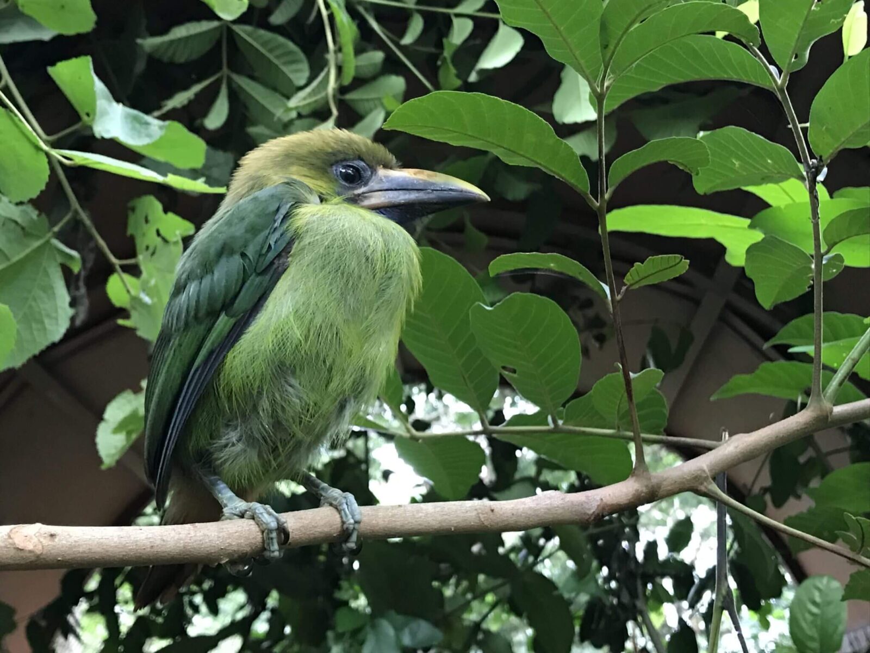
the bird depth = 0.451 m
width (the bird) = 0.102 m
